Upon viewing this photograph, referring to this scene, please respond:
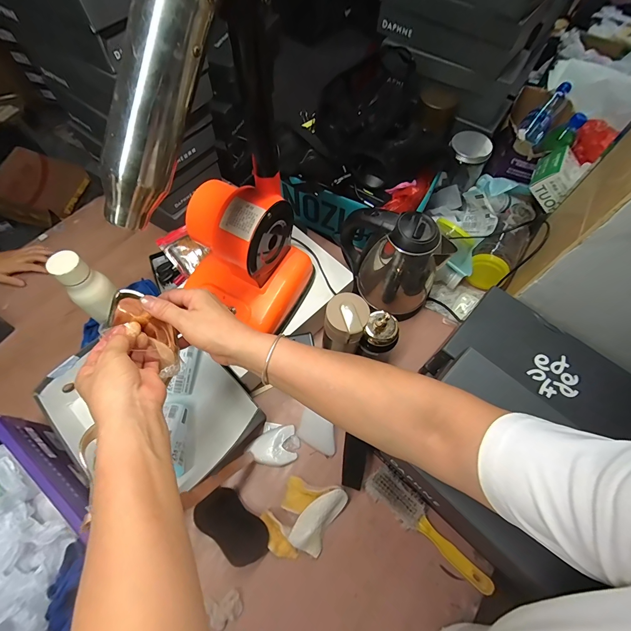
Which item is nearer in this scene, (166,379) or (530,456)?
(530,456)

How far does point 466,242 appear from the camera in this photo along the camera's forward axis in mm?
725

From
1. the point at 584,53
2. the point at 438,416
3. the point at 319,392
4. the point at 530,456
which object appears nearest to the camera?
the point at 530,456

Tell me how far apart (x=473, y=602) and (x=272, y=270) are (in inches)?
24.12

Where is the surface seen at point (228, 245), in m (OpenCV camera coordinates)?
(-0.126, -0.101, 0.471)

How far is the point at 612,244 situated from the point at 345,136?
515 millimetres

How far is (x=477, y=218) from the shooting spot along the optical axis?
2.500ft

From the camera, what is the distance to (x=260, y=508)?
1.856 feet

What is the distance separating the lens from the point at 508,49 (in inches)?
24.86

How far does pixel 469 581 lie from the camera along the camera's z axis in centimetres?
51.4

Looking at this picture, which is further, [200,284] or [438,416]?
[200,284]

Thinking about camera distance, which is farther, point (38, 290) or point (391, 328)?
point (38, 290)

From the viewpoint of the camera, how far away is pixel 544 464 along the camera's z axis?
0.737 ft

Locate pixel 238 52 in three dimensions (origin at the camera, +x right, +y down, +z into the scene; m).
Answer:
(-0.075, -0.257, 0.319)

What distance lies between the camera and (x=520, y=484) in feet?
0.756

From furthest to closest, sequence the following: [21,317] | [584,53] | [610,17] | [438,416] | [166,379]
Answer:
[610,17] → [584,53] → [21,317] → [166,379] → [438,416]

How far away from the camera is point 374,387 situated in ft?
1.020

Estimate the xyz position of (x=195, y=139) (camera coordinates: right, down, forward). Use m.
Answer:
(-0.241, -0.352, 0.655)

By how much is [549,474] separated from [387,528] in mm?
417

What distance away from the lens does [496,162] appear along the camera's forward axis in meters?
0.839

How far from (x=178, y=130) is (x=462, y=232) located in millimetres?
616

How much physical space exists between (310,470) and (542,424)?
17.01 inches

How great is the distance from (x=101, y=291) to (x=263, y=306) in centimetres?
28.4
